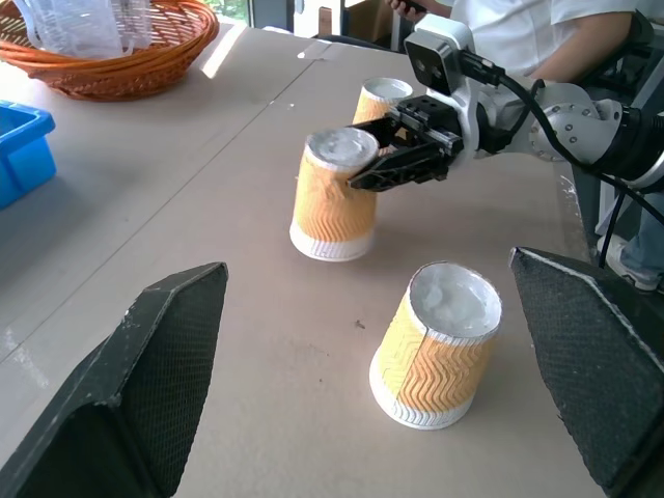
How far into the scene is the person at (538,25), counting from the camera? 88.0 cm.
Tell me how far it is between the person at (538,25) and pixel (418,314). 93.5 cm.
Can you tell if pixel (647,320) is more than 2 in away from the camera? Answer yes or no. Yes.
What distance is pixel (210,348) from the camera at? 8.8 cm.
